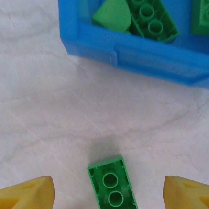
- To line the hand up with the long blue plastic bin at (162,64), how far left or right, and how far up or down, in centimeters?
- 4.2 cm right and 4.4 cm up.
- Find the left/right offset of the small green studded plastic brick at (112,189) relative to the tips of the gripper. (Unit: centimeters)
- My estimate is 0.5 cm right.
- How far is the small green studded plastic brick at (112,189) from me, looking through this camera, in centimeters?
- About 15.9 cm.
- Homework: in the wrist camera image, how far above or below the gripper axis is the small green studded plastic brick at (112,189), in centimeters?
- 5.3 cm down.
